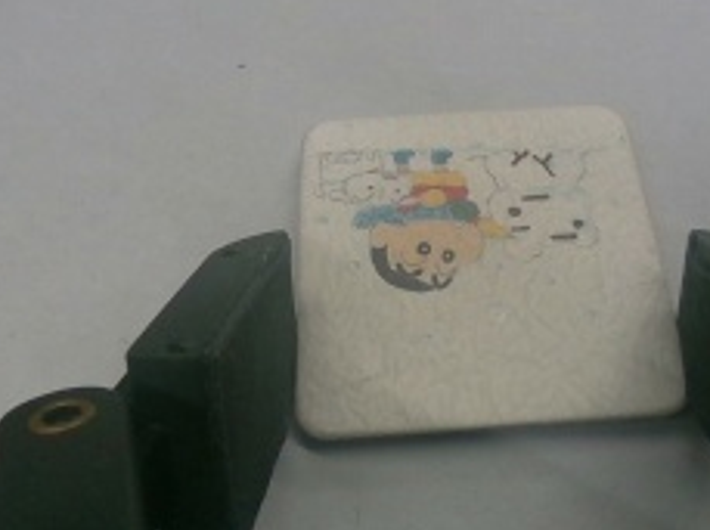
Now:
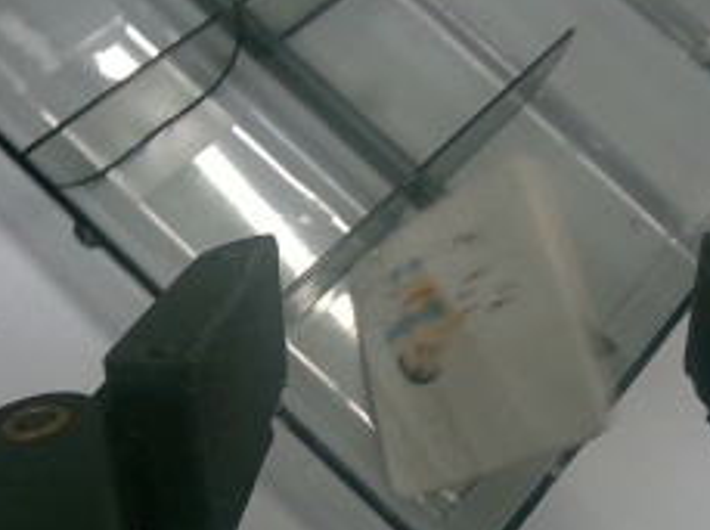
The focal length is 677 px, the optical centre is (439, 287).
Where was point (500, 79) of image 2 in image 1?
out of view
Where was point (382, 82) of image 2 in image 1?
out of view
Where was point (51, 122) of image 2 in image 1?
out of view
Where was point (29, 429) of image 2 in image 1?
on the gripper
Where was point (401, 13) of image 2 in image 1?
out of view
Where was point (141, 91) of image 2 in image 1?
out of view
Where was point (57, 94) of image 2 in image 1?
out of view
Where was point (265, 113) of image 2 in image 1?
out of view
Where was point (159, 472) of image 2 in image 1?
on the gripper
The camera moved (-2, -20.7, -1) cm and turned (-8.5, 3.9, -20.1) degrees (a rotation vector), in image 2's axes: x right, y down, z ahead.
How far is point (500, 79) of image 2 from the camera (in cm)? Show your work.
Match in image 1: out of view, so can't triangulate
Depth ≈ 19.3 cm
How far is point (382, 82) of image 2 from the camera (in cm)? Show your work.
Match in image 1: out of view, so can't triangulate
Depth ≈ 18.6 cm
